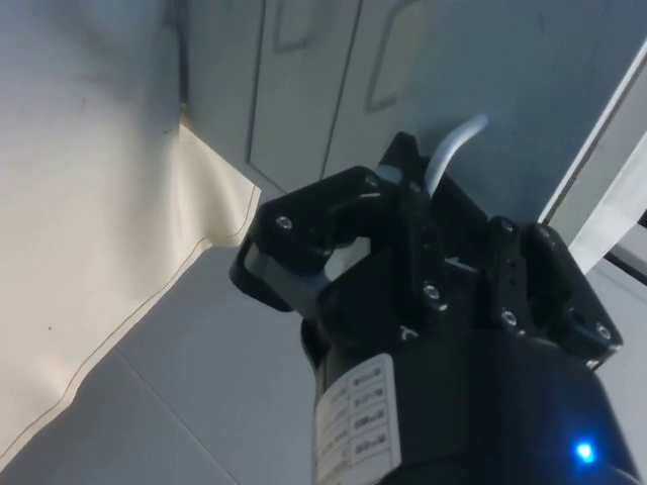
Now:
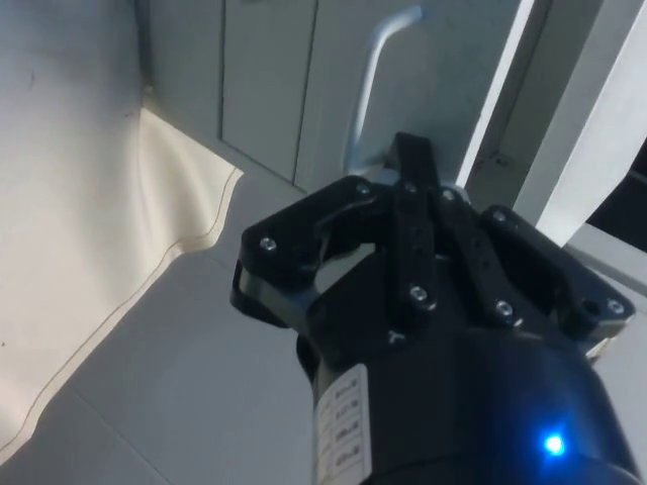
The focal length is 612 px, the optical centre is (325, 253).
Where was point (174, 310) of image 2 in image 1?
[204, 273]
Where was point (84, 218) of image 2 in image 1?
[123, 221]
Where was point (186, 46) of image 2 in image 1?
[221, 78]
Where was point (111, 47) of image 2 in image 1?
[153, 74]
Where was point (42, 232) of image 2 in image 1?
[85, 234]
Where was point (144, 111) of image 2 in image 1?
[181, 127]
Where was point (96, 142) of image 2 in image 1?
[136, 157]
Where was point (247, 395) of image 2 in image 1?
[268, 359]
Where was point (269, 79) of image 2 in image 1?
[295, 121]
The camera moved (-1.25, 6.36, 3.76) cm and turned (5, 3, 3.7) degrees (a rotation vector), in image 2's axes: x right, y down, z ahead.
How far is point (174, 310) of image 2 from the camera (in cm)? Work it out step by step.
Match in image 1: (204, 273)
Lens distortion: small
With the camera's turn undone = (204, 273) rotated by (-5, -3, -3.7) degrees = (173, 336)
Disparity in y = 336 - 310 = 26 px
Pixels from centre = 336 - 253 = 83 px
Depth = (focal length * move down - pixels from centre * move ahead) / disparity = (612 * 6.36 - 83 * 3.76) / 26 = (3892.32 - 312.08) / 26 = 3580.24 / 26 = 137.7 cm
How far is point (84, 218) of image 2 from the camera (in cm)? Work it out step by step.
Match in image 1: (123, 221)
Lens distortion: small
With the camera's turn undone = (123, 221) rotated by (-5, -3, -3.7) degrees = (87, 289)
Disparity in y = 289 - 218 = 71 px
Pixels from centre = 289 - 253 = 36 px
Depth = (focal length * move down - pixels from centre * move ahead) / disparity = (612 * 6.36 - 36 * 3.76) / 71 = (3892.32 - 135.36) / 71 = 3756.96 / 71 = 52.9 cm
